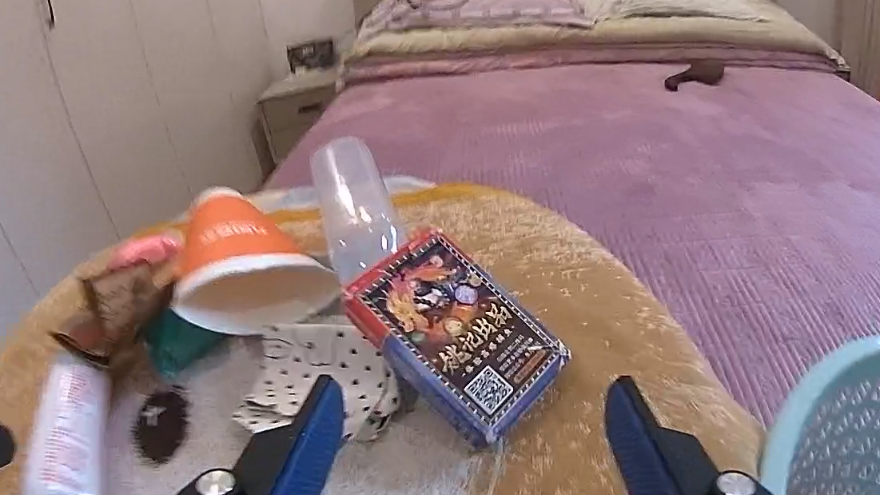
Question: Which of the nightstand at pixel (296,108) and the purple cover at pixel (758,196) is at the front, depth-wise?
Answer: the purple cover

Question: How long is the printed card box at pixel (455,340) at its longest point?
Answer: ~94 millimetres

Question: What width must the gripper clear to close on the printed card box at pixel (455,340)?
Answer: ~61 millimetres

